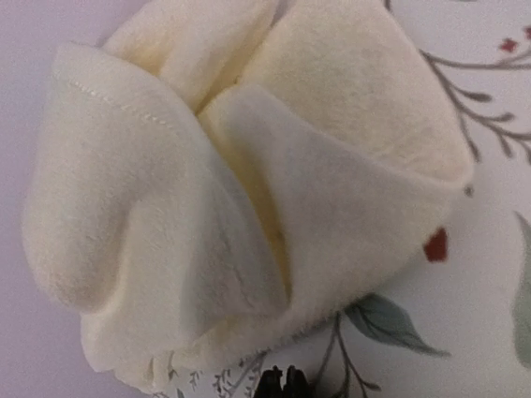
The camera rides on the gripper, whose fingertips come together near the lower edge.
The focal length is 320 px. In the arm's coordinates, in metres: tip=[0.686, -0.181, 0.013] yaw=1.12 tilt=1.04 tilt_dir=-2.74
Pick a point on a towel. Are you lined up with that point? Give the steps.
Towel: at (242, 172)
Going straight down, the gripper lands at: (293, 379)
Error right in the picture ≈ 0.005 m, after correcting for the viewing angle (in raw pixels, the point is left of the landing spot)
Error up in the picture ≈ 0.063 m
Picture right, in the arm's axes = (cos(yaw), sin(yaw)) = (cos(1.12), sin(1.12)) = (0.436, 0.900)
Picture up, in the arm's axes = (-sin(yaw), cos(yaw)) = (-0.900, 0.436)
Move = error right × picture right + error up × picture up = 0.005 × (0.436, 0.900) + 0.063 × (-0.900, 0.436) = (-0.055, 0.032) m
Target = tip + move = (0.686, -0.181) + (-0.055, 0.032) = (0.631, -0.149) m
Length of the move = √((-0.055)² + 0.032²) = 0.064 m
Lined up (within 0.02 m)? 0.064 ≥ 0.02, so no
